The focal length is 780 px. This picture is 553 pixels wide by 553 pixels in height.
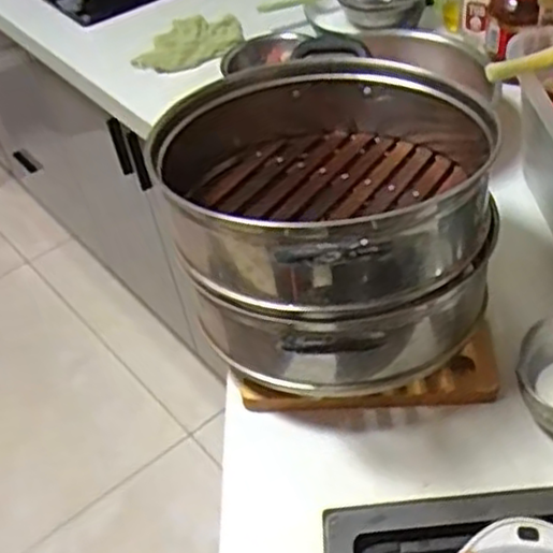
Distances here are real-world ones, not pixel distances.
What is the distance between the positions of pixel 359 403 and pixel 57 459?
115.6cm

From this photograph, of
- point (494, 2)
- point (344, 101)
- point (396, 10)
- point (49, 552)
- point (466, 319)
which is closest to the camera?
point (466, 319)

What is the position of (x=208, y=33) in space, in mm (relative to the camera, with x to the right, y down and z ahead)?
(-104, -386, 1272)

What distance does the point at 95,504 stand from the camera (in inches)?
63.09

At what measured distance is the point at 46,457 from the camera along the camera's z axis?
1749mm

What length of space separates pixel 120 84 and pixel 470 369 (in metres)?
0.829

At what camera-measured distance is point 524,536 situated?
47.5 cm

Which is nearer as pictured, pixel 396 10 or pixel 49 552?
pixel 396 10

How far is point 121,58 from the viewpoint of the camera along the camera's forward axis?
4.413 feet

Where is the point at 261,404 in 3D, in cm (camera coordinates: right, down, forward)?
(-1.3, 12.5, 76.5)

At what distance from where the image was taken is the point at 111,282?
2.204 metres

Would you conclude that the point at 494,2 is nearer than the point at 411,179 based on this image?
No

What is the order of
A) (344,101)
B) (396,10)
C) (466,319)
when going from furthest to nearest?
1. (396,10)
2. (344,101)
3. (466,319)

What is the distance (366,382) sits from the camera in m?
0.706

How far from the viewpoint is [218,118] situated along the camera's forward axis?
834 mm

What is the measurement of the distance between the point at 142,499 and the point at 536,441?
3.512 ft

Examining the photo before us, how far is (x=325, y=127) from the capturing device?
0.873 m

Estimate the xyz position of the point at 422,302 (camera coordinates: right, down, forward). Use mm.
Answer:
(126, 22, 660)

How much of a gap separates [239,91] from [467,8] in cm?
45.9

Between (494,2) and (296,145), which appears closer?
(296,145)

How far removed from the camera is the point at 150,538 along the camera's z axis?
5.127 ft

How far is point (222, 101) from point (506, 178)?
0.377m

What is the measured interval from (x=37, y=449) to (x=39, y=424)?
2.72 inches
